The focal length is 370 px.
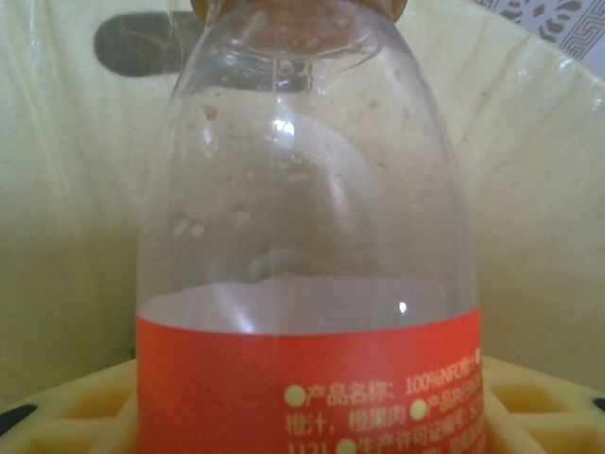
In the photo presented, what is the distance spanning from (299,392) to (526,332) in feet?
0.458

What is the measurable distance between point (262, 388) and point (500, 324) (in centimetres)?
14.3

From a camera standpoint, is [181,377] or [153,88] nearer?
[181,377]

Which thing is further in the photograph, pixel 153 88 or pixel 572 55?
pixel 572 55

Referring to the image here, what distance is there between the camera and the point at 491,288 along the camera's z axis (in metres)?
0.158

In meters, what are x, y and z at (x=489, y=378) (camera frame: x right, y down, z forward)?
(0.036, 0.029, 0.071)

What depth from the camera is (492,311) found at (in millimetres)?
159

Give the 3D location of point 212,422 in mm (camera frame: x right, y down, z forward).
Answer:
(-12, 26, 48)

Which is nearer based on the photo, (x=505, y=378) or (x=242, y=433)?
(x=242, y=433)

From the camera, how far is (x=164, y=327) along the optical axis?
0.181 ft

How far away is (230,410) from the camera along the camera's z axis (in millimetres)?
48

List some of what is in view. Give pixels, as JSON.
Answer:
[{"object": "orange-labelled bottle", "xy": [307, 284]}]

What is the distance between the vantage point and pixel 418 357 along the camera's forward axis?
0.053 meters

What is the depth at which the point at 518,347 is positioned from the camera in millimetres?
153

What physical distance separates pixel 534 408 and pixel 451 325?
0.107 ft

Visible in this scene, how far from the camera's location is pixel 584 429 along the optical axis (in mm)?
57

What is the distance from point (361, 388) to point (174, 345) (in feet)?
0.089

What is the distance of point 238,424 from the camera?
0.156ft
